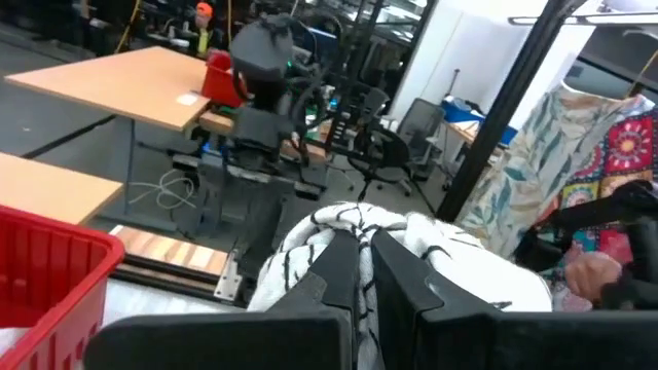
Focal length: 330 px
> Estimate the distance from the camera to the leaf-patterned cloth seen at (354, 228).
0.11m from the camera.
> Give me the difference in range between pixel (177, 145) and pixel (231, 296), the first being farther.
2.36m.
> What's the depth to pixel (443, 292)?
It's 0.07m away.
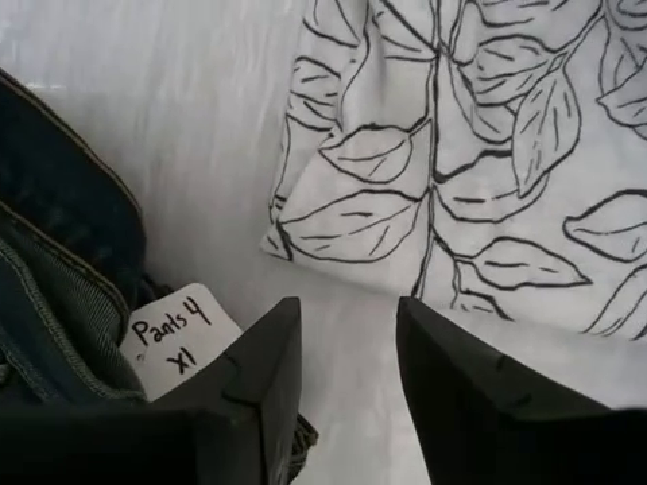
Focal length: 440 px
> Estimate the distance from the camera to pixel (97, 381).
0.11m from the camera.
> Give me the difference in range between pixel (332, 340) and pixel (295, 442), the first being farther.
0.03m.
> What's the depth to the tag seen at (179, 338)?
It's 0.15m away.
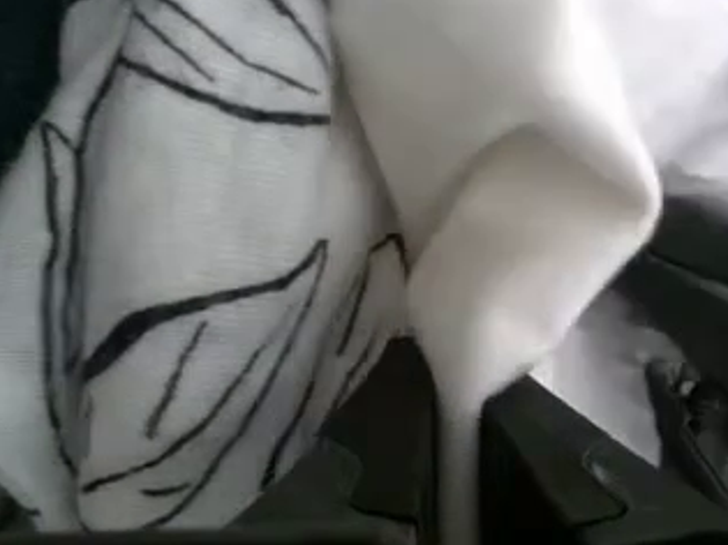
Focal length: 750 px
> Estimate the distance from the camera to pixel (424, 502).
0.07m from the camera.
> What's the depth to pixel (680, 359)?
It's 0.17m away.
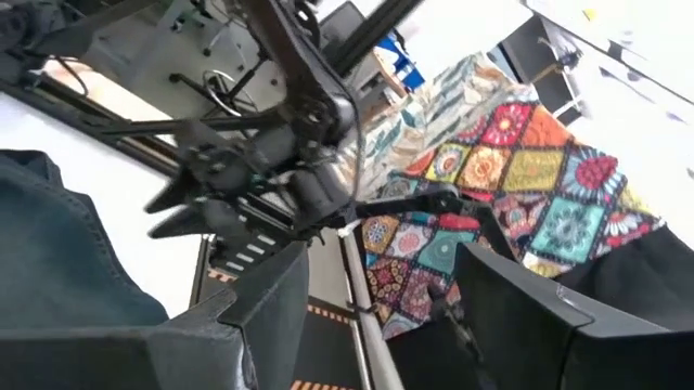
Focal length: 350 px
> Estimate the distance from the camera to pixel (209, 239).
0.68m from the camera.
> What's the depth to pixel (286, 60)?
It's 0.41m away.
